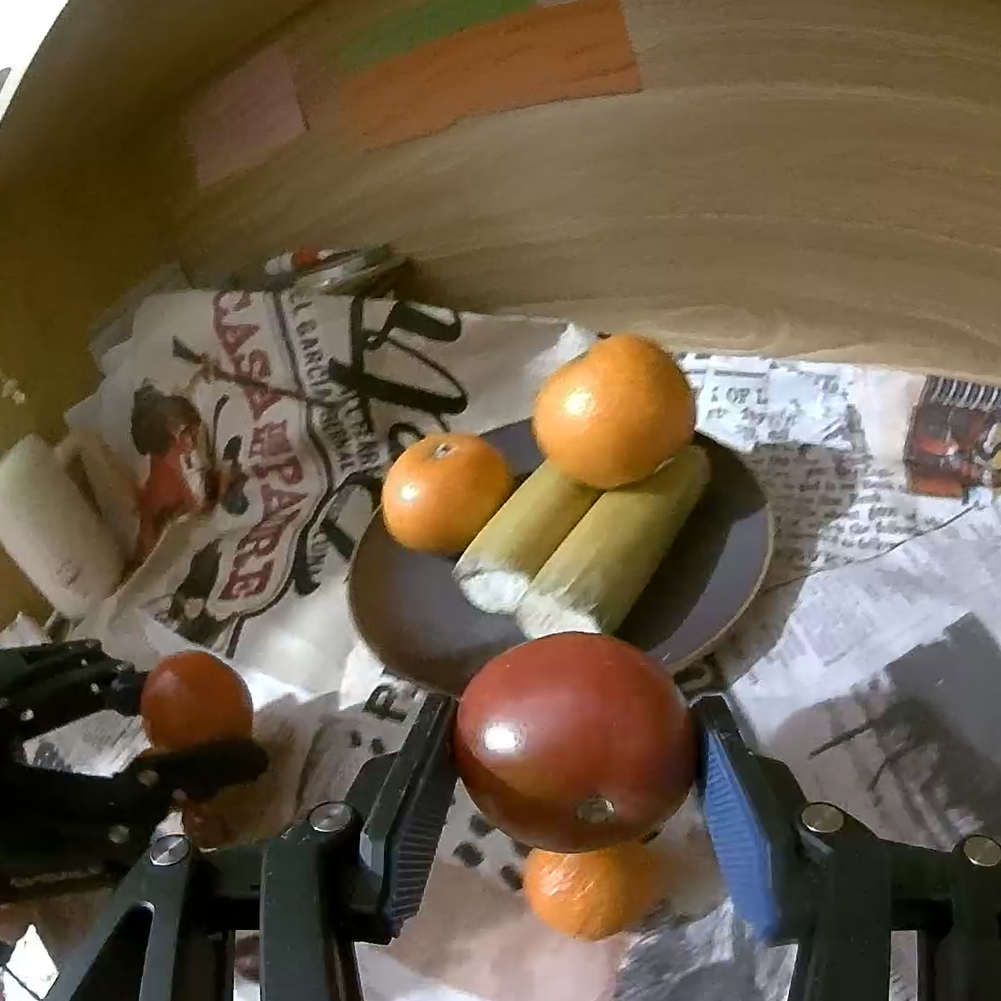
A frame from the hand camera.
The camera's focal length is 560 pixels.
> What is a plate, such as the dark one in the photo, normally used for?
Holding or serving food
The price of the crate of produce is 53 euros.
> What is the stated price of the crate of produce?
The stated price of the crate of produce is 53 euros.
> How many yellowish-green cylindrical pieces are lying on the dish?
There are two yellowish-green cylindrical pieces on the dish.
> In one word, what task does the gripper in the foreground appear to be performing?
Grasping
> For my lab report, what is the width of the top orange at (614, 409)?
0.063 m.
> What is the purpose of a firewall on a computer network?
A firewall monitors network traffic and blocks connections that are not permitted.
